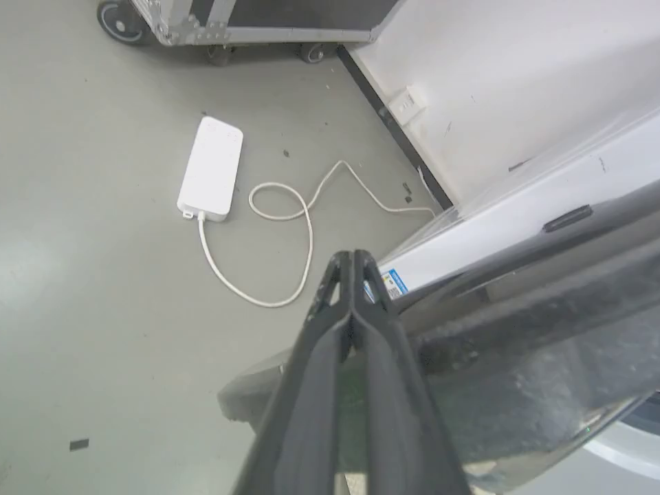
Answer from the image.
What's the distance from my viewpoint to point (641, 135)? 348 millimeters
which is nearer, point (403, 70) or point (95, 278) Point (95, 278)
Give the range difference of point (386, 130) relative to point (40, 452). 756 millimeters
For this image, determine the depth of point (71, 202). 583 millimeters
Work out how far point (27, 56) is from the camera's viewpoint. 644 millimeters
Point (386, 130) and point (71, 202): distance? 951 millimeters
Based on this photo, what's the distance between point (40, 452) and point (403, 70)? 1231 millimeters
